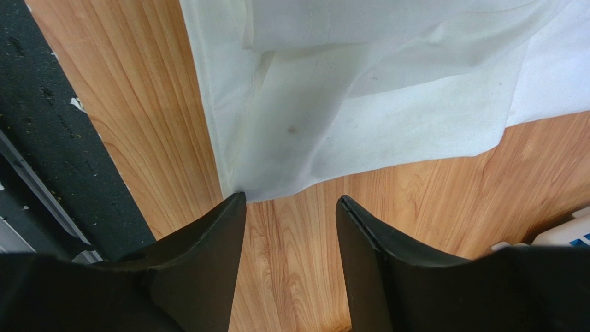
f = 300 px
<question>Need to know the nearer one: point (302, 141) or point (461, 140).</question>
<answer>point (302, 141)</answer>
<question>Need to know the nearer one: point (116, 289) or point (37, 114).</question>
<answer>point (116, 289)</answer>
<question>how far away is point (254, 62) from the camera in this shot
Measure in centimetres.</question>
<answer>12.2</answer>
